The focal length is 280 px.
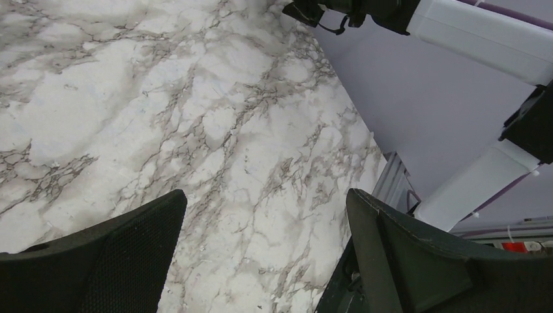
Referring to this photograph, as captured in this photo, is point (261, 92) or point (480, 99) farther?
point (480, 99)

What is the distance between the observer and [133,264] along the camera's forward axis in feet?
0.314

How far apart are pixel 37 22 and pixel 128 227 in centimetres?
34.6

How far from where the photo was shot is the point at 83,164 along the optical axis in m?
0.299

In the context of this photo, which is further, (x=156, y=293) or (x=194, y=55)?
(x=194, y=55)

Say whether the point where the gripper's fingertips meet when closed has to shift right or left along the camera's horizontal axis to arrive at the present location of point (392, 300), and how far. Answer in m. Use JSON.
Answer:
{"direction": "right", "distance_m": 0.045}

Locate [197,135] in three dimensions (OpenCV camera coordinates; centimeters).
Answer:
(-11.5, -3.4, 40.0)

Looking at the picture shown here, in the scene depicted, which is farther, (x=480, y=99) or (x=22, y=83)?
(x=480, y=99)

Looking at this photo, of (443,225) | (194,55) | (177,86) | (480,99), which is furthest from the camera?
(480,99)

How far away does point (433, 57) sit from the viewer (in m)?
0.617

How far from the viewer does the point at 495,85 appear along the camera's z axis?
59.0 cm

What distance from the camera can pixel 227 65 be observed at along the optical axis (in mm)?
470

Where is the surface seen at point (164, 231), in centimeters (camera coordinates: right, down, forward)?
(-5.0, 3.1, 12.2)

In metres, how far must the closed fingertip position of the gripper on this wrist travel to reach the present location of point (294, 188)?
0.356

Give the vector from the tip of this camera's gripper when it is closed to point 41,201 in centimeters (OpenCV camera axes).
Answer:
(-22.1, 2.1, 11.9)

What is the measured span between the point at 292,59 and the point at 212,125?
26.8cm

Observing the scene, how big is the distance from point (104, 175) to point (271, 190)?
0.241m

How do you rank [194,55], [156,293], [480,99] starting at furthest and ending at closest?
1. [480,99]
2. [194,55]
3. [156,293]

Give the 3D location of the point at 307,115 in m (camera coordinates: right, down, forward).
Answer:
(0.058, -0.092, 0.582)

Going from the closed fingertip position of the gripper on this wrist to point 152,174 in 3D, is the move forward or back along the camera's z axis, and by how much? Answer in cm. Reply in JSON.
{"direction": "forward", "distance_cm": 19.5}

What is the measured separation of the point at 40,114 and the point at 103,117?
5.6 centimetres

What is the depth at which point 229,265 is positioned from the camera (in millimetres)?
381

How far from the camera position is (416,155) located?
768 millimetres

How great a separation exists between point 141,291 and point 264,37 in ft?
1.759

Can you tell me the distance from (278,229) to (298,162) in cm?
13.6

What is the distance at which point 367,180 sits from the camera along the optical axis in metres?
0.670

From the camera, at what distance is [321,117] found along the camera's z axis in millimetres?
613
